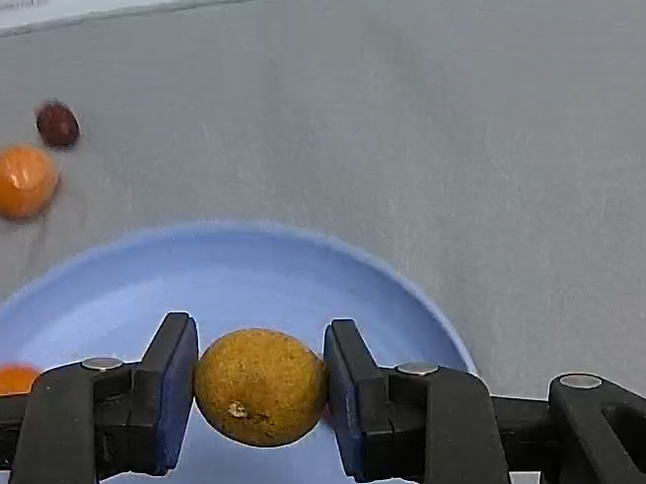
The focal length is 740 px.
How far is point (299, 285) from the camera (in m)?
0.290
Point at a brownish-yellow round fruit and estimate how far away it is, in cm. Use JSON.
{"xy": [259, 388], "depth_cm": 12.6}
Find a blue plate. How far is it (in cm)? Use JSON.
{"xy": [107, 300], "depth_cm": 29.7}
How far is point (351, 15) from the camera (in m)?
0.469
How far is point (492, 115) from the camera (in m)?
0.371
